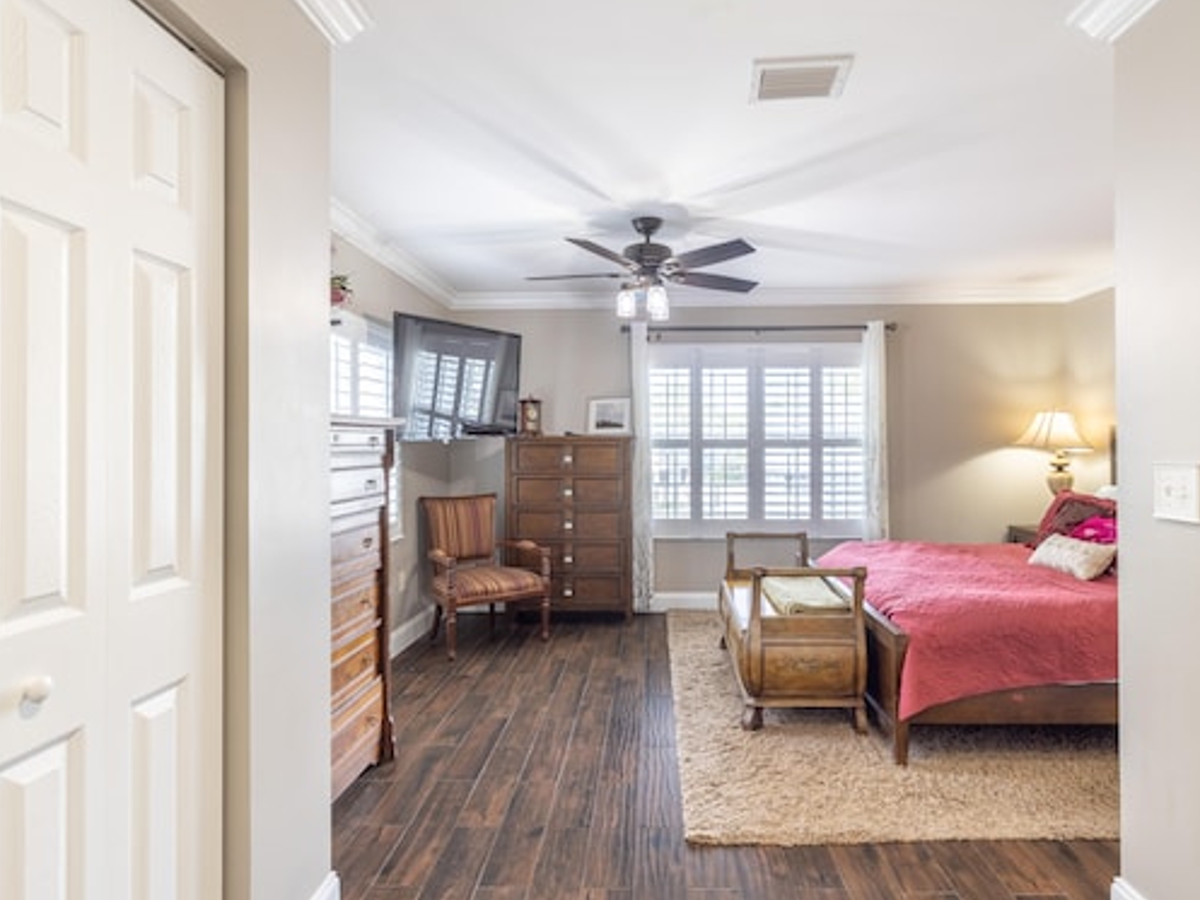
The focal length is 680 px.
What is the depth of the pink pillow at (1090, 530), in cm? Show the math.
Edge pixels: (1069, 531), (1117, 535)
Physical span ≈ 26.4 cm
Span in the image = √((1117 − 1069)² + (535 − 531)²) = 48 px
Distance = focal length × physical span / span in the image = 680 × 26.4 / 48 = 374.0 cm
